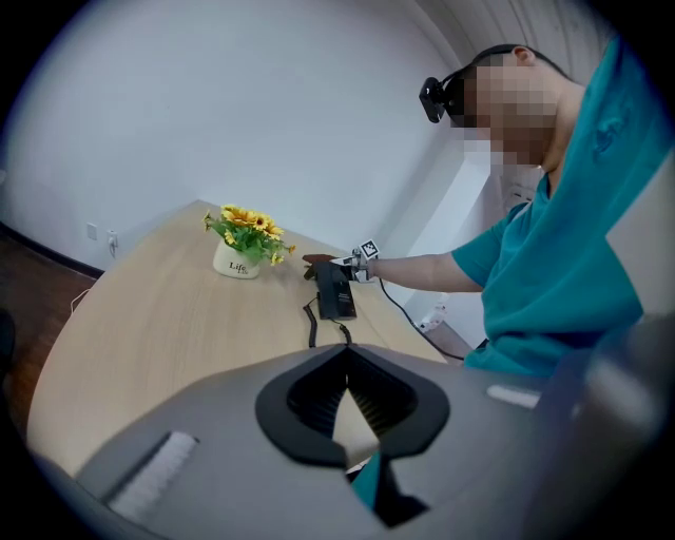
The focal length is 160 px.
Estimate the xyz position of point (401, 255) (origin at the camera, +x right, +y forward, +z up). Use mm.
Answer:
(464, 1168, 97)

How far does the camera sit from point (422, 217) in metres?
1.08

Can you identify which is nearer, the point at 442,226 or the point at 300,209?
the point at 300,209

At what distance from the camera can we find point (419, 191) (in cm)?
113.2

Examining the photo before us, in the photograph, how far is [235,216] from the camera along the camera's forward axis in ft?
1.08

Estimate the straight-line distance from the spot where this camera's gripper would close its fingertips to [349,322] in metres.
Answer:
0.37

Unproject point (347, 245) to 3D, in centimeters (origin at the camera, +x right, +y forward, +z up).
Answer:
(5.2, 115.4, 17.0)

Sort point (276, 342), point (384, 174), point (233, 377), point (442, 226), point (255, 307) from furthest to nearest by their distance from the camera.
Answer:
point (442, 226) > point (384, 174) > point (255, 307) > point (276, 342) > point (233, 377)

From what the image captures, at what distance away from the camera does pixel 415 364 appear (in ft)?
0.25

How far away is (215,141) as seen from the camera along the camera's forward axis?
0.52 m

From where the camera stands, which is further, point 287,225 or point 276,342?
point 287,225

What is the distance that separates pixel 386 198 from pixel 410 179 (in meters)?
0.26

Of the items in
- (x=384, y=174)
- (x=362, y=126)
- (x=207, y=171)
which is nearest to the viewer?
(x=207, y=171)

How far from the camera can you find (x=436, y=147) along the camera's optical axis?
967mm

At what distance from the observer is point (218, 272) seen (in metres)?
0.35

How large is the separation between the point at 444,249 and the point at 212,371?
160.8cm

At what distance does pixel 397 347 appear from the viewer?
1.527 ft

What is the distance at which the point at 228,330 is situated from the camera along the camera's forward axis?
0.816 ft

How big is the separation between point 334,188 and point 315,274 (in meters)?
0.65

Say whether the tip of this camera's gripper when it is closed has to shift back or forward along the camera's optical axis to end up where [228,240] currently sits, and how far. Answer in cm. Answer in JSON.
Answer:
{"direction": "forward", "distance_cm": 17.7}

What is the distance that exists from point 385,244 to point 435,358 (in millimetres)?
959

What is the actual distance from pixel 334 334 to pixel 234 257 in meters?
0.31

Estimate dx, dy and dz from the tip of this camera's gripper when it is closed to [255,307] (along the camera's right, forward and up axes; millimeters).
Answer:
(-201, 224, -36)

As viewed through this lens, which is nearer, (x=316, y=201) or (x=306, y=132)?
(x=306, y=132)

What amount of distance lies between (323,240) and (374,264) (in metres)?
0.56

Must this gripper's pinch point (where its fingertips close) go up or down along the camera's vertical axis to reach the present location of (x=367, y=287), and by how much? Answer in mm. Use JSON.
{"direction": "down", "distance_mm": 42}

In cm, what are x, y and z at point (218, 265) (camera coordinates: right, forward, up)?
(-30.0, 33.8, 0.8)
